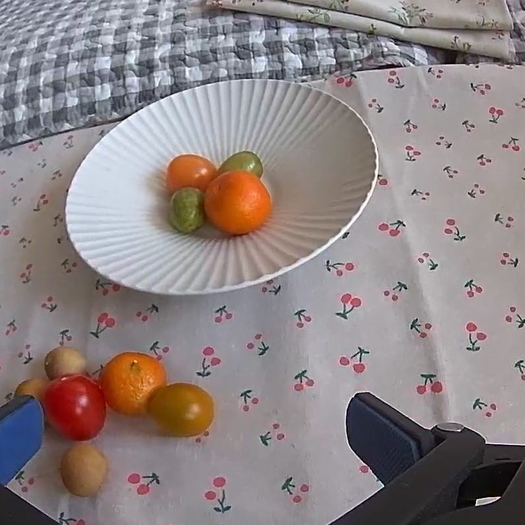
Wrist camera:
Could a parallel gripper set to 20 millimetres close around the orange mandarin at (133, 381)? No
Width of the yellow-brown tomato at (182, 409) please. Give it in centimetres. The width of the yellow-brown tomato at (182, 409) is 3.6 centimetres.
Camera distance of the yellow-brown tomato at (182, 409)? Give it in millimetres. From the lens, the yellow-brown tomato at (182, 409) is about 248 millimetres away.
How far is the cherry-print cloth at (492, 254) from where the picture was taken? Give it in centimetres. Relative to the camera, the cherry-print cloth at (492, 254) sits at a depth of 27.4 centimetres.
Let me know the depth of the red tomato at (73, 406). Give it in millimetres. The z-distance from the camera to the red tomato at (73, 406) is 257 millimetres.
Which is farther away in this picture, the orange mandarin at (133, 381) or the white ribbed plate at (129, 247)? Of the orange mandarin at (133, 381) and the white ribbed plate at (129, 247), the one sitting further away is the white ribbed plate.
